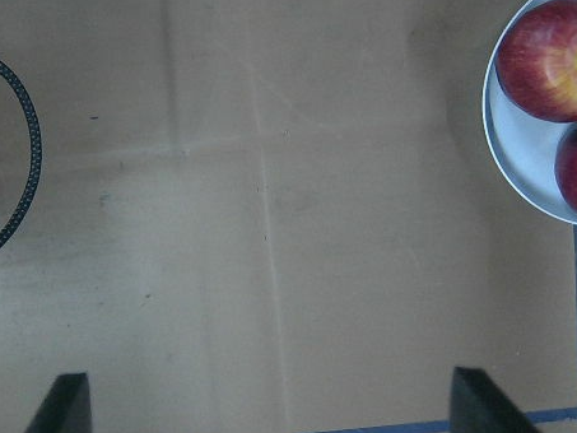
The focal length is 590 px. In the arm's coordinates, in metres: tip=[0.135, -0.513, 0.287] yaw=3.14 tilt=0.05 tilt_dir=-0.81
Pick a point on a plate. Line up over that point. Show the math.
Plate: pixel (524, 140)
Spot straight below the gripper: (254, 228)
Gap right in the picture ~ 0.195 m
Gap up in the picture ~ 0.062 m
Picture right, in the arm's axes = (cos(yaw), sin(yaw)) = (cos(3.14), sin(3.14)) = (-1.000, 0.002)
Picture up, in the arm's axes = (-sin(yaw), cos(yaw)) = (-0.002, -1.000)
Move = gap right * picture right + gap up * picture up = 0.195 * (-1.000, 0.002) + 0.062 * (-0.002, -1.000) = (-0.195, -0.062) m
New position = tip + move = (0.135, -0.513) + (-0.195, -0.062) = (-0.060, -0.575) m
Distance to move = sqrt((-0.195)**2 + (-0.062)**2) = 0.205 m
Already lined up (within 0.02 m)? 0.205 >= 0.02, so no
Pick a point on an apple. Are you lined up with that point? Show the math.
Apple: pixel (561, 63)
Spot straight below the gripper: (254, 228)
Gap right in the picture ~ 0.187 m
Gap up in the picture ~ 0.109 m
Picture right, in the arm's axes = (cos(yaw), sin(yaw)) = (cos(3.14), sin(3.14)) = (-1.000, 0.002)
Picture up, in the arm's axes = (-sin(yaw), cos(yaw)) = (-0.002, -1.000)
Move = gap right * picture right + gap up * picture up = 0.187 * (-1.000, 0.002) + 0.109 * (-0.002, -1.000) = (-0.187, -0.109) m
New position = tip + move = (0.135, -0.513) + (-0.187, -0.109) = (-0.052, -0.622) m
Distance to move = sqrt((-0.187)**2 + (-0.109)**2) = 0.216 m
Lined up (within 0.02 m)? 0.216 >= 0.02, so no
